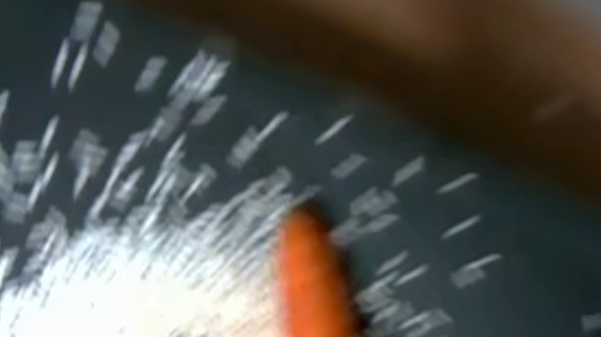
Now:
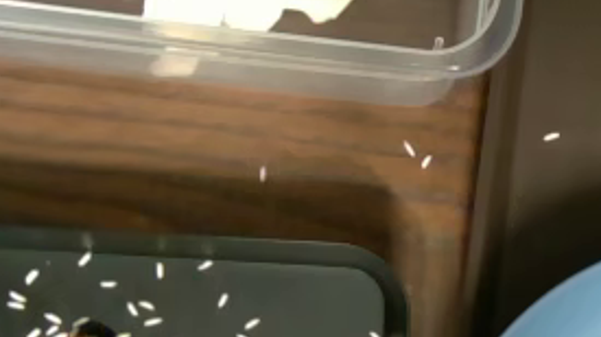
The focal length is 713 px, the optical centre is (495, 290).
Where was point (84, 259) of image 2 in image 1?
[342, 121]
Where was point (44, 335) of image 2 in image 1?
[268, 189]
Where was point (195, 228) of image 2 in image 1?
[465, 137]
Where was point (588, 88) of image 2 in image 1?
out of view
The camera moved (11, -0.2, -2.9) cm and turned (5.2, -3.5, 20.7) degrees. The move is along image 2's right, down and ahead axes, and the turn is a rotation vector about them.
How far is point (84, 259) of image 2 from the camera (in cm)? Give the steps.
Same point in image 1: (342, 121)
Lens distortion: small
With the camera's turn undone = (342, 121) rotated by (-5.2, 3.5, -20.7) degrees = (351, 244)
Parallax in x = 351 - 84 = 267 px
Pixels from centre = 351 - 495 = -144 px
Depth = (focal length · move right - pixels from centre · move ahead) / parallax = (713 · 11 - (-144) · (-2.9)) / 267 = (7843 - 417.6) / 267 = 7425.4 / 267 = 27.8 cm
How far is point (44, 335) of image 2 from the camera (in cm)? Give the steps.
Same point in image 1: (268, 189)
Lens distortion: small
With the camera's turn undone = (268, 189) rotated by (-5.2, 3.5, -20.7) degrees = (306, 331)
Parallax in x = 306 - 44 = 262 px
Pixels from centre = 306 - 495 = -189 px
Depth = (focal length · move right - pixels from centre · move ahead) / parallax = (713 · 11 - (-189) · (-2.9)) / 262 = (7843 - 548.1) / 262 = 7294.9 / 262 = 27.8 cm
